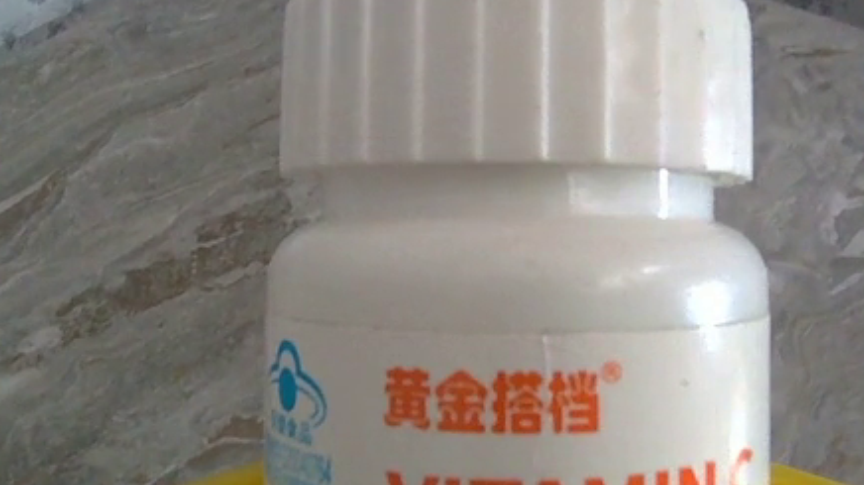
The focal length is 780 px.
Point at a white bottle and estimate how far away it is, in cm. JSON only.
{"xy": [518, 432], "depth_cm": 4.9}
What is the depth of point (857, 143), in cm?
47.2
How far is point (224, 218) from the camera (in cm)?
39.5
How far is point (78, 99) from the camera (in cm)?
45.4
